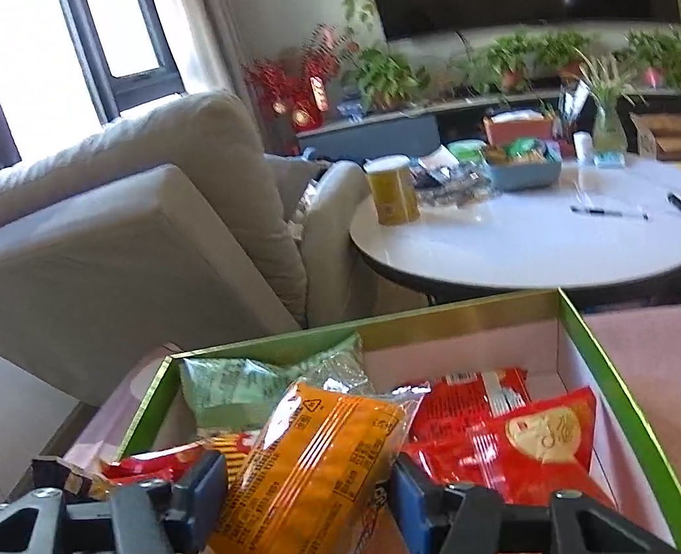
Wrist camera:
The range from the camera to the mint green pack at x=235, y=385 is 296 millimeters.
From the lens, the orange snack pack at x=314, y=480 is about 118 millimeters away.
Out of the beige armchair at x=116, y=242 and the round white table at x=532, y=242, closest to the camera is the beige armchair.
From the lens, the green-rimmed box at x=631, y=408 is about 195 millimeters away.
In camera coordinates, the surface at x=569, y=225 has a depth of 765 millimeters.
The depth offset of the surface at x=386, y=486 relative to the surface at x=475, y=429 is -90 millimeters.
